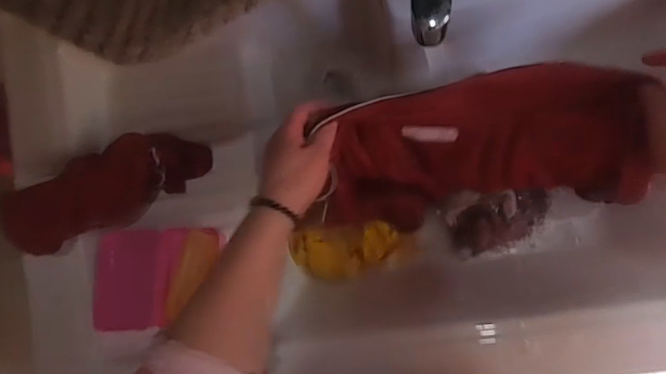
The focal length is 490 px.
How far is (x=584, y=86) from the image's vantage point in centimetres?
45.0

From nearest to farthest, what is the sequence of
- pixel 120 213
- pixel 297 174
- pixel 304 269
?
pixel 297 174
pixel 120 213
pixel 304 269

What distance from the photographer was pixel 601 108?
451 mm

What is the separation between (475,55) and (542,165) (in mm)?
172

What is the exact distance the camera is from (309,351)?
1.999ft

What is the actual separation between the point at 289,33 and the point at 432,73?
0.189 metres

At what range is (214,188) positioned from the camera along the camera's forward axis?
60.6 centimetres

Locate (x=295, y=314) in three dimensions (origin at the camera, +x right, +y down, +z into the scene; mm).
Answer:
(-45, 157, 610)

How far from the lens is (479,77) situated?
481mm

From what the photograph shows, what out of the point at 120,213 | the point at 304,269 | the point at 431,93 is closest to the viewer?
the point at 431,93

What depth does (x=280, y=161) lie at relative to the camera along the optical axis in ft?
1.432

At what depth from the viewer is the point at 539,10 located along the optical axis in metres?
0.554

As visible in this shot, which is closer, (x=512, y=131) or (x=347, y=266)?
(x=512, y=131)

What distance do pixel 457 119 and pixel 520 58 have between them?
0.521ft

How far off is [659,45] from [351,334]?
481 mm

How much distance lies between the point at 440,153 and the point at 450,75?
13.9 cm

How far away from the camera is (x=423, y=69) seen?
0.621 meters

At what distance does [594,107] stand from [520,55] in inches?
6.57

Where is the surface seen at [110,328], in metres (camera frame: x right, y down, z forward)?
(-0.248, 0.158, 0.563)

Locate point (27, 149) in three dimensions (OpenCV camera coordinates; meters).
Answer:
(-0.345, -0.043, 0.568)

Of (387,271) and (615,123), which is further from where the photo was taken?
(387,271)

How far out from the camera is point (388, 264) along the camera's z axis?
62.8 cm

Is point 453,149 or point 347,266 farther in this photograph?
point 347,266
